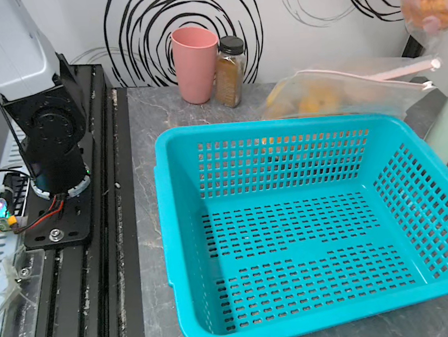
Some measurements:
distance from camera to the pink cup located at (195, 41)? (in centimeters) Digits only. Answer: 59.8
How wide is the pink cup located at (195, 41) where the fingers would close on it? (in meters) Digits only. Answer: 0.070
